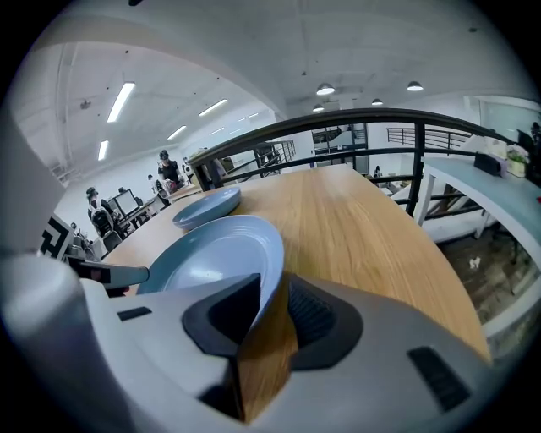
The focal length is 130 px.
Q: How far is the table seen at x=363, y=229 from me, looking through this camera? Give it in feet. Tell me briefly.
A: 0.6 ft from the camera.
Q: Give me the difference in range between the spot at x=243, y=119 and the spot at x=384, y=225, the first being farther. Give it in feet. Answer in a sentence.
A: Depth difference is 13.5 ft.
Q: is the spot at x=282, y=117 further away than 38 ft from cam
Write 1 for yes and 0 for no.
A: 0
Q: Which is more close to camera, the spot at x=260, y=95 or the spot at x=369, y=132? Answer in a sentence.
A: The spot at x=260, y=95 is in front.
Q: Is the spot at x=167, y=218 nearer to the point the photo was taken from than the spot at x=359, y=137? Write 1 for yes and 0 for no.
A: 1
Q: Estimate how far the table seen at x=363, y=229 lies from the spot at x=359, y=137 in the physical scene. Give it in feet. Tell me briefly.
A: About 25.7 ft, straight-line.
